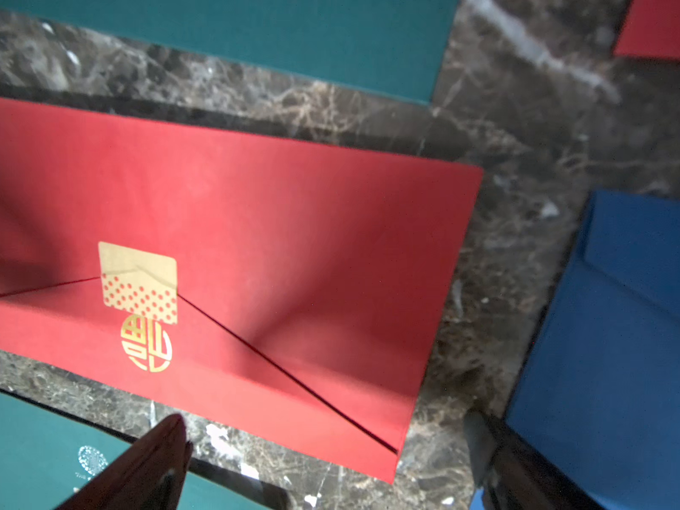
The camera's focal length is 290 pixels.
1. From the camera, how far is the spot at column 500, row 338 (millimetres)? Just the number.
89
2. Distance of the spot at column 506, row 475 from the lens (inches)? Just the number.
2.9
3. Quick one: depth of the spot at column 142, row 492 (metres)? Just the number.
0.067
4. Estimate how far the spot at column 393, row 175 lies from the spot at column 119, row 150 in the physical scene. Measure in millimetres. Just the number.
93
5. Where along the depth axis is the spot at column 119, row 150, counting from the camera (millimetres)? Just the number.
95
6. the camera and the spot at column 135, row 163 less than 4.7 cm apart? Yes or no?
No.
